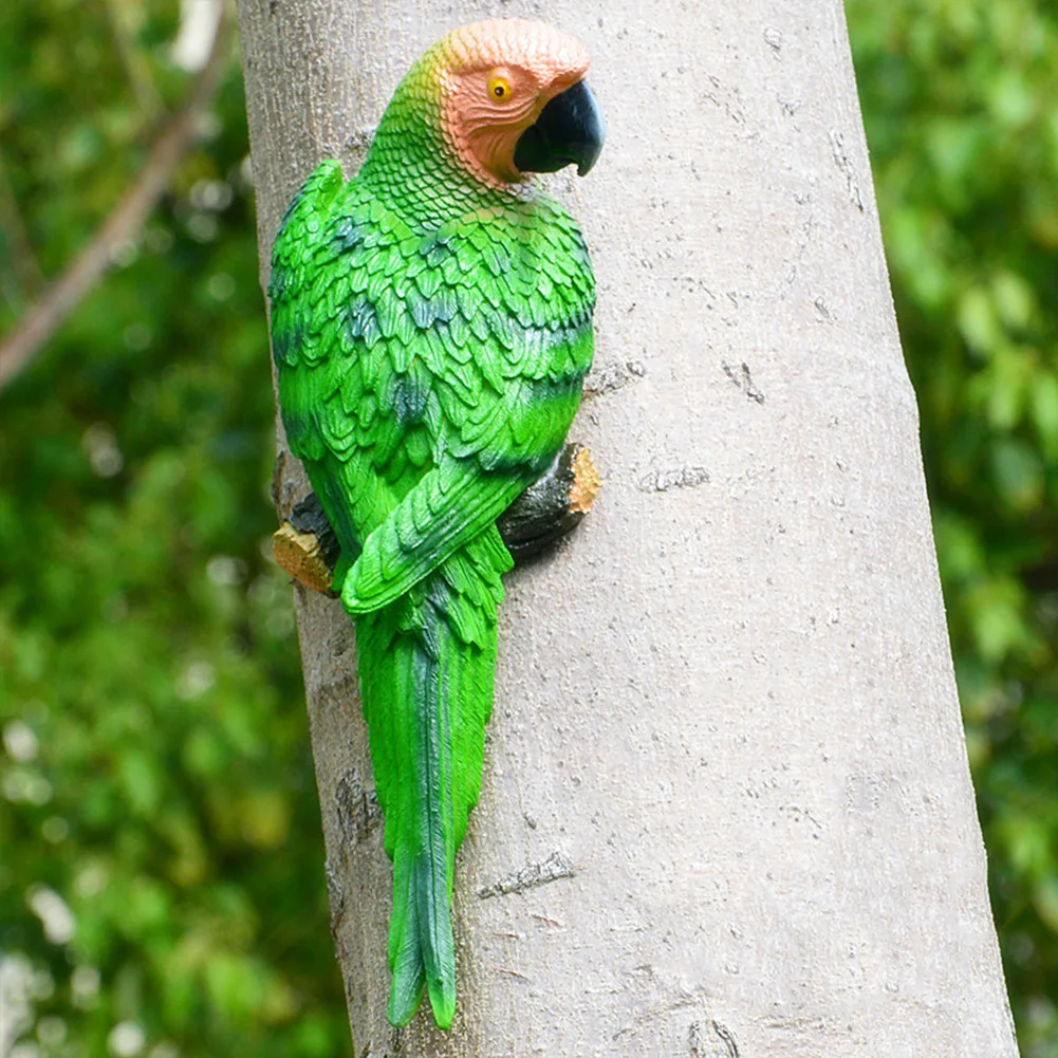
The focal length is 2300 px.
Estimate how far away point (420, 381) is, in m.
0.678
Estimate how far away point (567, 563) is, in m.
0.691
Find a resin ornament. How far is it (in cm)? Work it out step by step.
Location: (439, 413)
Opposite edges: (394, 1021), (461, 29)
Size in pixels = √((461 − 394)² + (1021 − 29)²) = 994 px
Actual size ≈ 29.5 cm
Distance = focal length × actual size ÷ size in pixels = 2300 × 29.5 ÷ 994 = 68.3 cm
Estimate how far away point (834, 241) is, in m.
0.736
